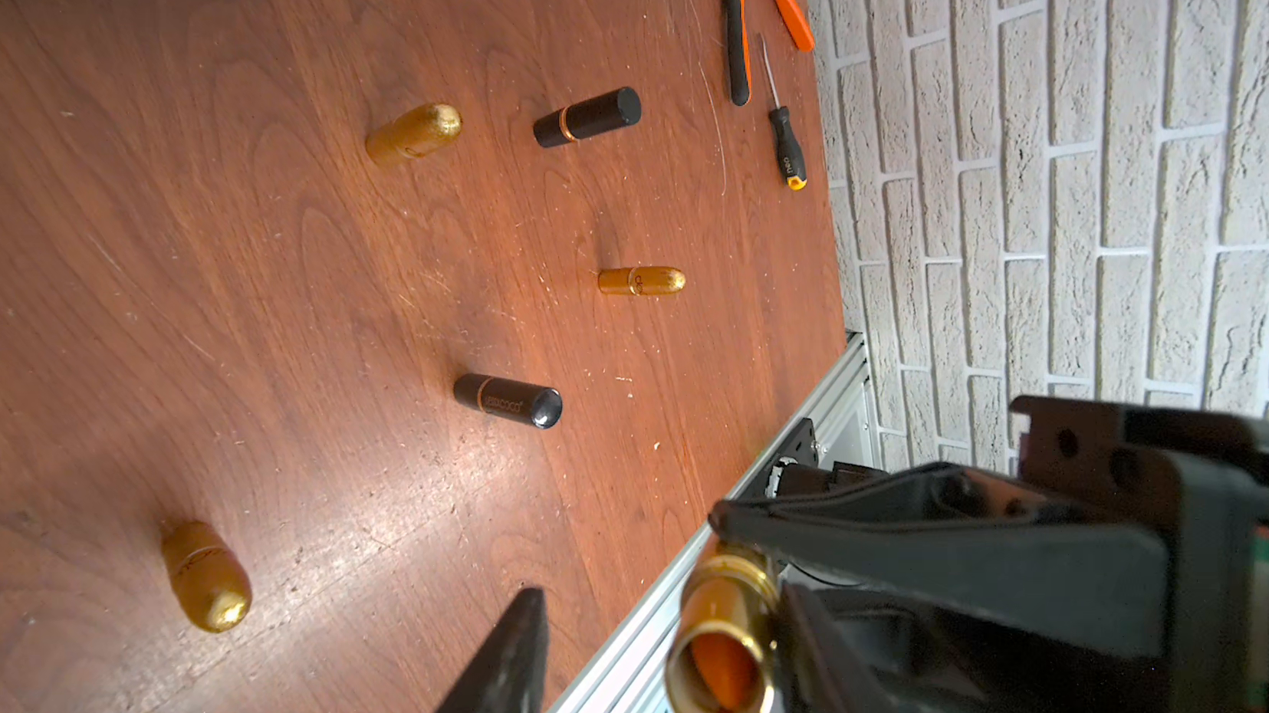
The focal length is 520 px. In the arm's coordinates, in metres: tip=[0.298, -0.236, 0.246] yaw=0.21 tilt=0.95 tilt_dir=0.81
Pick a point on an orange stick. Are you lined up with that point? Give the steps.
Orange stick: at (720, 668)
Where the gripper would land, going straight down: (667, 601)
Gap right in the picture: about 0.002 m
Gap up in the picture: about -0.008 m
Picture right, in the arm's axes = (cos(yaw), sin(yaw)) = (cos(0.21), sin(0.21)) = (0.978, 0.208)
Picture up, in the arm's axes = (-sin(yaw), cos(yaw)) = (-0.208, 0.978)
Move = gap right * picture right + gap up * picture up = 0.002 * (0.978, 0.208) + (-0.008) * (-0.208, 0.978) = (0.004, -0.007) m
Goal = tip + move = (0.298, -0.236) + (0.004, -0.007) = (0.302, -0.243) m
Length of the move = sqrt(0.004^2 + (-0.007)^2) = 0.008 m
Lined up (within 0.02 m)? 0.008 < 0.02, so yes
